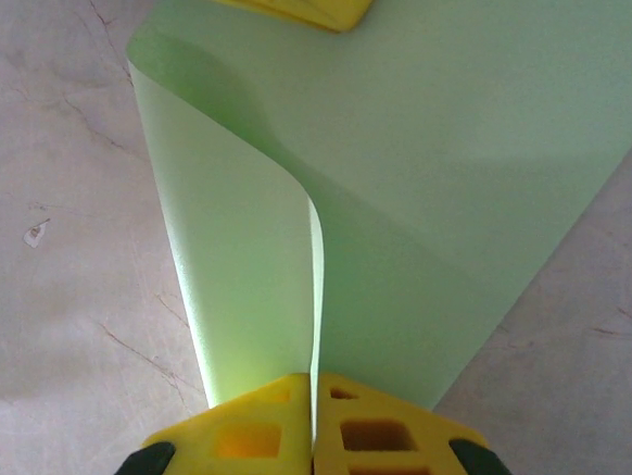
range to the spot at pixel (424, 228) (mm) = 82
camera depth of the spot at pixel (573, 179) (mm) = 74
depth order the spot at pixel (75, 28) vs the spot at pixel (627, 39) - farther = spot at pixel (75, 28)
